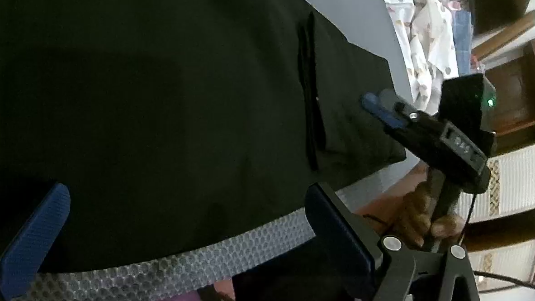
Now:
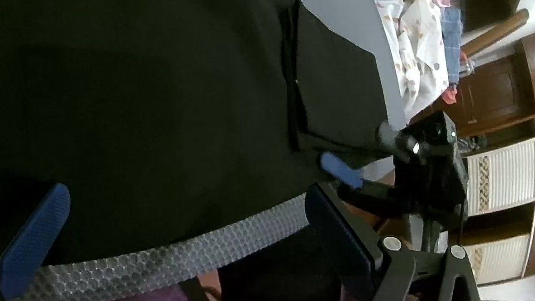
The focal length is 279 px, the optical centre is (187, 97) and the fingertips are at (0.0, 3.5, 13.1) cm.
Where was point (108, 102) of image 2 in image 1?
[123, 109]
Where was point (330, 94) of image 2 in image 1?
[346, 102]
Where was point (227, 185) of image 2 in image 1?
[240, 193]
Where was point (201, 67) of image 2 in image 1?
[220, 74]
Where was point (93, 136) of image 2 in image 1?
[106, 142]
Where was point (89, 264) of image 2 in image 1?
[99, 272]
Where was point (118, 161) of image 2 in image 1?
[131, 169]
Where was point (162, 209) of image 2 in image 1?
[174, 218]
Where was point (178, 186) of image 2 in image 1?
[192, 195]
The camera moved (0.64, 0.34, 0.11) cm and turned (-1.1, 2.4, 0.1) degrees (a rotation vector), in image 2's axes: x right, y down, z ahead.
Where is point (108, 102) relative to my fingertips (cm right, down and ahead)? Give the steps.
Same point in image 1: (123, 109)
Lens distortion: small
With the camera's turn undone = (123, 109) rotated by (1.1, -2.4, -0.1) degrees = (111, 104)
Shift in x = 111 - 108 = 3 px, too small to triangulate
Estimated depth ≈ 13.4 cm
Right of the camera = (x - centre x) × depth / focal length = (108 - 187) × 13.4 / 279 = -3.8 cm
Down from the camera = (y - centre y) × depth / focal length = (102 - 97) × 13.4 / 279 = 0.2 cm
Offset = (right, down, depth) - fingertips = (-3.8, 0.2, 13.4) - (0.0, 3.5, 13.1) = (-3.8, -3.3, 0.3) cm
Would closing now pinch that exact spot? no
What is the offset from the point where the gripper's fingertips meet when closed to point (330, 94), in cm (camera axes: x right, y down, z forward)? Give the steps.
Same point in image 1: (346, 102)
Lens distortion: too large to triangulate
Estimated depth ≈ 26.7 cm
Right of the camera ≈ 15.2 cm
Down from the camera ≈ -0.4 cm
Offset = (right, down, depth) - fingertips = (15.2, -0.4, 26.7) - (0.0, 3.5, 13.1) = (15.2, -3.9, 13.6) cm
Would closing now pinch that exact spot? no
